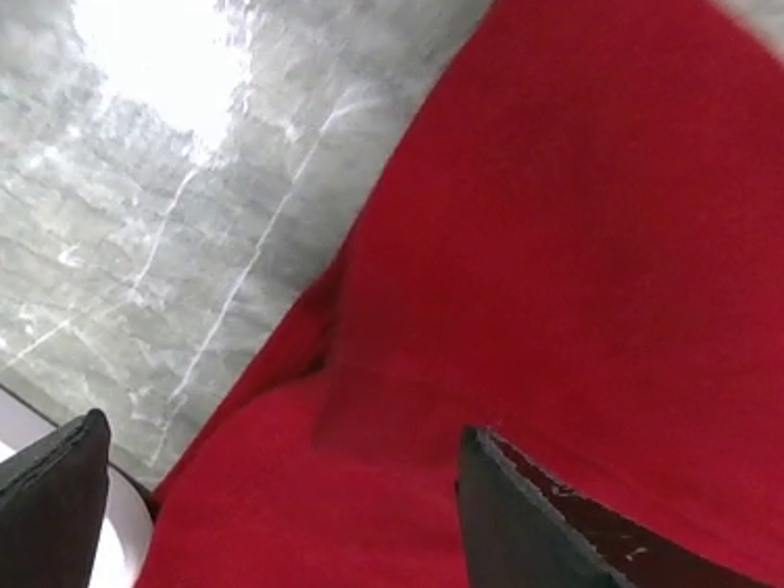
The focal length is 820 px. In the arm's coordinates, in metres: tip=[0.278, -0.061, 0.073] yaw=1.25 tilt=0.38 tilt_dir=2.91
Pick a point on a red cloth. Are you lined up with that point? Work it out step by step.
Red cloth: at (630, 255)
Where the gripper would land: (303, 293)
Error right in the image ≈ 0.077 m
Error up in the image ≈ 0.014 m
Image right, in the arm's axes = (cos(yaw), sin(yaw)) = (cos(1.25), sin(1.25)) = (0.315, 0.949)
Image up, in the arm's axes = (-sin(yaw), cos(yaw)) = (-0.949, 0.315)
Move = error right · image right + error up · image up = 0.077 · (0.315, 0.949) + 0.014 · (-0.949, 0.315) = (0.011, 0.077) m
Goal = tip + move = (0.278, -0.061) + (0.011, 0.077) = (0.289, 0.016) m
Length of the move = √(0.011² + 0.077²) = 0.078 m
Lined up (within 0.02 m)? 0.078 ≥ 0.02, so no
